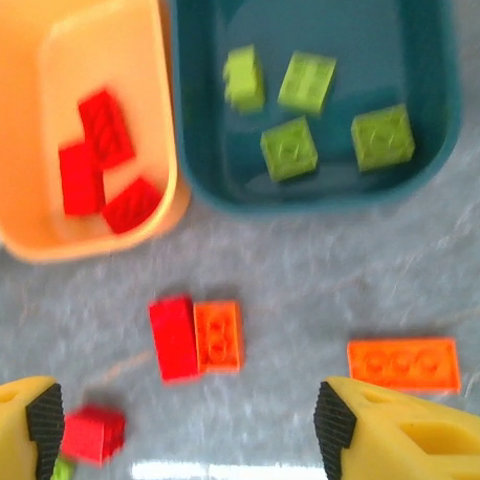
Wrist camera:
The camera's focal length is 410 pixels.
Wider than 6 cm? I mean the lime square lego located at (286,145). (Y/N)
N

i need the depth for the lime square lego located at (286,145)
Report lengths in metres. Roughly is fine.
around 0.29 m

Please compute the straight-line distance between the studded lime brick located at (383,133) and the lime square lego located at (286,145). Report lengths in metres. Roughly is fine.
around 0.06 m

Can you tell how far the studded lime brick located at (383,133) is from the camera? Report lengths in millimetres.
around 267 mm

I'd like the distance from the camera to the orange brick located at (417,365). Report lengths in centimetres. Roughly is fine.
around 26 cm

